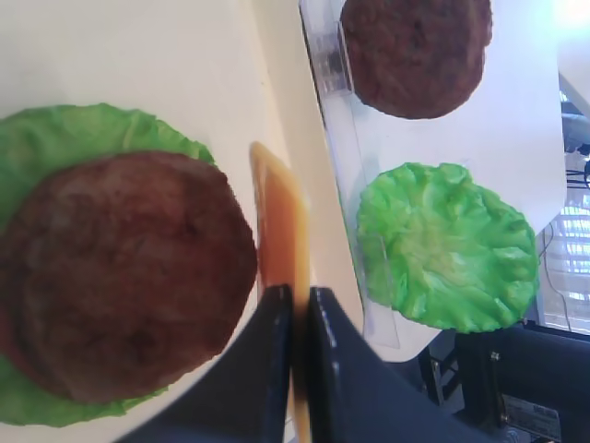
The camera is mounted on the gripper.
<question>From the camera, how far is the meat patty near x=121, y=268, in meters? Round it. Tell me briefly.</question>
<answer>Looking through the camera, the meat patty near x=121, y=268 is about 0.16m away.</answer>
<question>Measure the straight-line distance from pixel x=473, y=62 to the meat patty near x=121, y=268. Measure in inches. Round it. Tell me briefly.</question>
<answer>The segment joining pixel x=473, y=62 and the meat patty near x=121, y=268 has a length of 8in.</answer>
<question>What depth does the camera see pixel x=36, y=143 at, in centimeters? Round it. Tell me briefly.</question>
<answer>From where the picture was taken, pixel x=36, y=143 is about 16cm away.</answer>
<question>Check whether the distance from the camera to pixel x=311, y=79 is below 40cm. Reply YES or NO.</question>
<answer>YES</answer>
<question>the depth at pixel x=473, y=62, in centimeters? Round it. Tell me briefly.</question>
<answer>The camera sees pixel x=473, y=62 at a depth of 23cm.</answer>
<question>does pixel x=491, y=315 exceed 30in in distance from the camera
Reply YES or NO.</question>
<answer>NO</answer>
